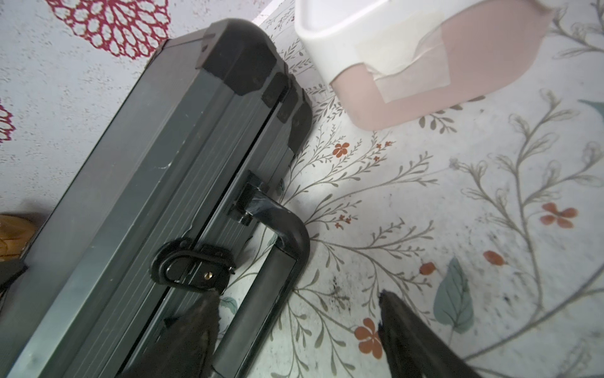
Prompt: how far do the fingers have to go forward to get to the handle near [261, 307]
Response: 3.7 centimetres.

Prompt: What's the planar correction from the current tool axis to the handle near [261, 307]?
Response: 2.8 centimetres to the left, 5.4 centimetres down.

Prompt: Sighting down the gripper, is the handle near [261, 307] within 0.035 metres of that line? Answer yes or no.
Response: No.

